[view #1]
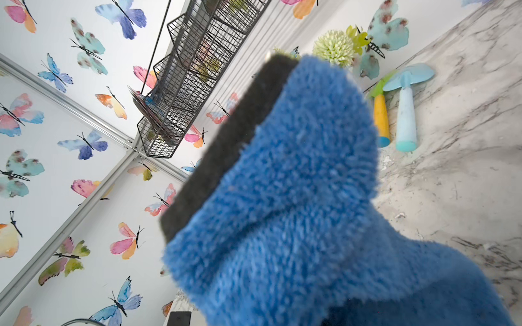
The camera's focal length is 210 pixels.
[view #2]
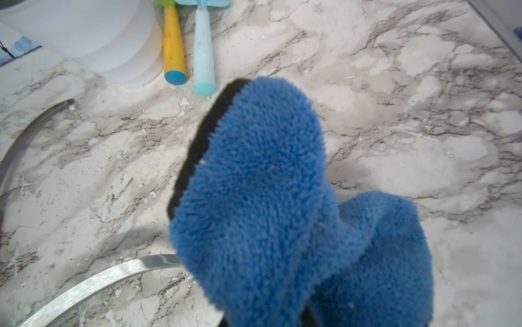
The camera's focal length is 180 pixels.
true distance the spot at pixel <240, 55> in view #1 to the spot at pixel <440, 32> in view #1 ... 41.9 centimetres
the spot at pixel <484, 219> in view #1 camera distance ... 19.2 centimetres
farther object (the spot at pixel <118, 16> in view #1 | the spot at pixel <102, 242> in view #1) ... the spot at pixel <102, 242> in view #1
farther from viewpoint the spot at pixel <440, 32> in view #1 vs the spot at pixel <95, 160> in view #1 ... the spot at pixel <95, 160> in view #1
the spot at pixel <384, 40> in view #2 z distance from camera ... 20.7 centimetres
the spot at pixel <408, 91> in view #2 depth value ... 18.9 centimetres
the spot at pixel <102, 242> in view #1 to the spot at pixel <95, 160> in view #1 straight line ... 27.9 centimetres
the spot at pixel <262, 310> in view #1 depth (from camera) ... 4.9 centimetres
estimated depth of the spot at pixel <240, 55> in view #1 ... 54.0 centimetres
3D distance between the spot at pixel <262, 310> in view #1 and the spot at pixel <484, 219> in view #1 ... 25.2 centimetres
